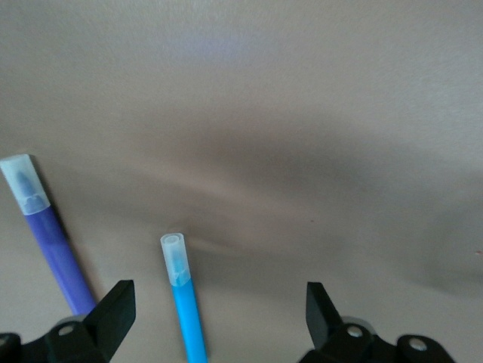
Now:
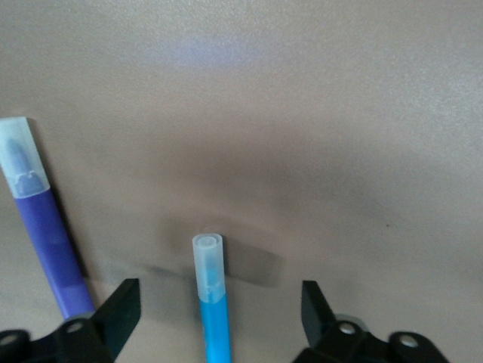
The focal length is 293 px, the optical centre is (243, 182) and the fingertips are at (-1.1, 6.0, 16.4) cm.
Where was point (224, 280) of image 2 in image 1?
[188, 267]
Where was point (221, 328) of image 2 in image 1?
[189, 305]
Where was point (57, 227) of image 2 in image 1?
[58, 235]
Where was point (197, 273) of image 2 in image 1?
[166, 263]
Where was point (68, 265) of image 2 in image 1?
[68, 264]
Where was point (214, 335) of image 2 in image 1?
[184, 310]
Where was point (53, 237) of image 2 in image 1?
[55, 245]
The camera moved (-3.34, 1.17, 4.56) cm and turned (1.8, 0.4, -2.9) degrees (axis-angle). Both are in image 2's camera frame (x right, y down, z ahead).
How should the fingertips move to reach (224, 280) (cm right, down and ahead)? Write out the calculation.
Match in image 1: (188, 267)
Lens distortion: small
With the camera's turn undone = (188, 267) rotated by (-1.8, -0.4, 2.9) degrees = (181, 274)
Parallax in x = 181 - 224 = -43 px
Pixels from centre = 181 - 243 = -62 px
Depth = (focal length · move right - pixels from centre · move ahead) / parallax = (293 · (-3.34) - (-62) · 4.56) / (-43) = (-978.62 - (-282.72)) / (-43) = -695.9 / (-43) = 16.2 cm
Right of the camera = (x - centre x) · depth / focal length = (224 - 243) · 16.2 / 293 = -1.1 cm
Down from the camera = (y - centre y) · depth / focal length = (280 - 182) · 16.2 / 293 = 5.4 cm
Offset = (right, down, depth) - fingertips = (-1.1, 5.4, 16.2) - (-1.1, 6.0, 16.4) = (0.0, -0.6, -0.2) cm
Between the fingers? yes
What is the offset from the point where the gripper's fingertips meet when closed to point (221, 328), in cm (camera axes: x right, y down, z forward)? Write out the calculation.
Match in image 1: (189, 305)
Lens distortion: small
With the camera's turn undone = (189, 305) rotated by (-1.8, -0.4, 2.9) degrees = (180, 313)
Parallax in x = 180 - 221 = -41 px
Pixels from centre = 180 - 243 = -63 px
Depth = (focal length · move right - pixels from centre · move ahead) / parallax = (293 · (-3.34) - (-63) · 4.56) / (-41) = (-978.62 - (-287.28)) / (-41) = -691.34 / (-41) = 16.9 cm
Right of the camera = (x - centre x) · depth / focal length = (221 - 243) · 16.9 / 293 = -1.3 cm
Down from the camera = (y - centre y) · depth / focal length = (328 - 182) · 16.9 / 293 = 8.4 cm
Offset = (right, down, depth) - fingertips = (-1.3, 8.4, 16.9) - (-1.1, 6.0, 16.4) = (-0.2, 2.4, 0.5) cm
Between the fingers? no
